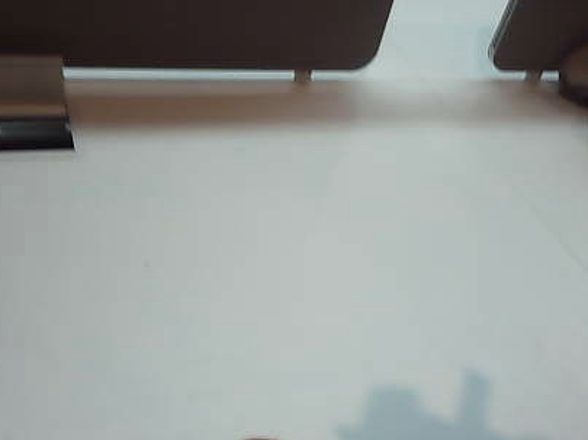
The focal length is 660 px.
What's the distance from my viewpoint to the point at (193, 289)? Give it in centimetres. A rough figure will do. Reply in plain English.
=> Seen from the camera, the point at (193, 289) lies at a depth of 59 cm.
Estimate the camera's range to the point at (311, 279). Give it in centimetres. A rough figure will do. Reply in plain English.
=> The camera is separated from the point at (311, 279) by 63 cm.
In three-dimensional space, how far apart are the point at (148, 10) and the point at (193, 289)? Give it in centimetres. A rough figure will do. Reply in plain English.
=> A string stretched from the point at (148, 10) to the point at (193, 289) would measure 35 cm.
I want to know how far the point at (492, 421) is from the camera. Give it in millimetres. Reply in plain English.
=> Relative to the camera, the point at (492, 421) sits at a depth of 551 mm.
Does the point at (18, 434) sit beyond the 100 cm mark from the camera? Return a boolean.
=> False
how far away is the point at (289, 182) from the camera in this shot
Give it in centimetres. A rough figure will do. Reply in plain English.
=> The point at (289, 182) appears at a camera distance of 74 cm.
